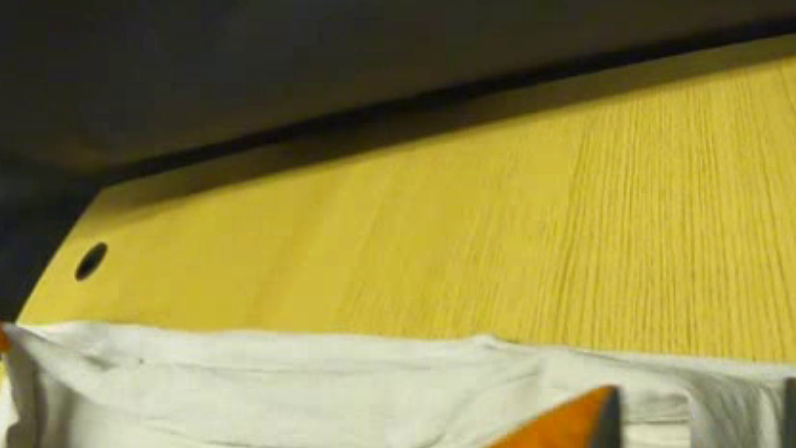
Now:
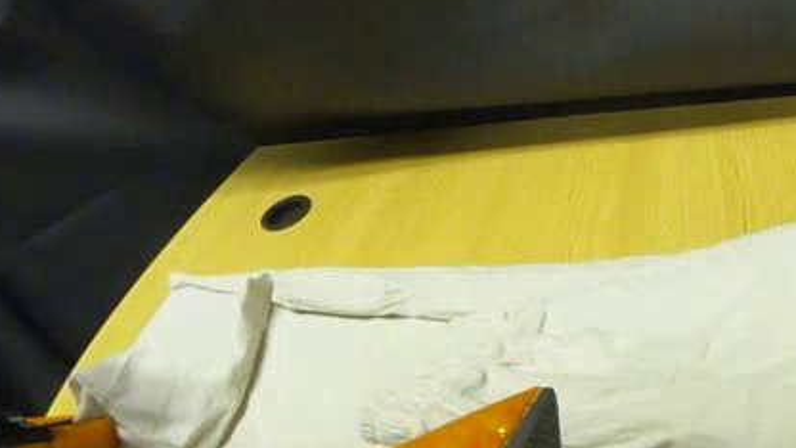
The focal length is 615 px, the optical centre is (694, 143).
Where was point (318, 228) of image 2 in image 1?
[112, 276]
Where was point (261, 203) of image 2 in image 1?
[79, 253]
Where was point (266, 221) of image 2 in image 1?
[79, 271]
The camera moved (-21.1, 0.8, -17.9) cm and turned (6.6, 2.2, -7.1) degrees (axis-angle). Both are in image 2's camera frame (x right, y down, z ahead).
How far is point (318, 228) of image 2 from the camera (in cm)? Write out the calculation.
Same point in image 1: (112, 276)
Lens distortion: too large to triangulate
Depth ≈ 49.3 cm
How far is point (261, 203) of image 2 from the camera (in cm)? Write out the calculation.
Same point in image 1: (79, 253)
Lens distortion: too large to triangulate
Depth ≈ 53.3 cm
